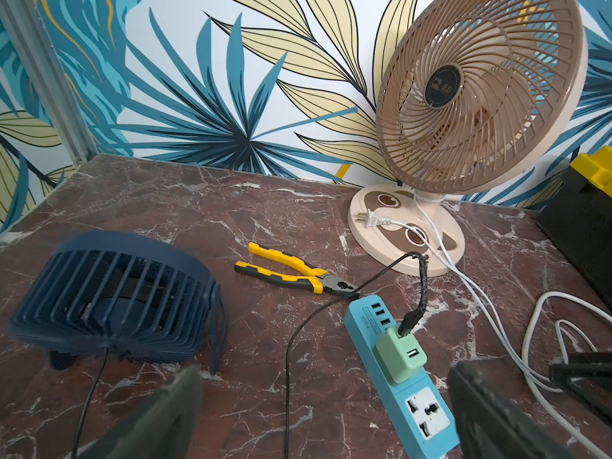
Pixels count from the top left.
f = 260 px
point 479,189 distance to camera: 29.6 centimetres
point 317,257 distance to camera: 40.7 centimetres
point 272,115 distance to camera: 50.1 centimetres
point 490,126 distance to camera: 27.6 centimetres
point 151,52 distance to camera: 44.2 centimetres
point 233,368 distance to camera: 28.5 centimetres
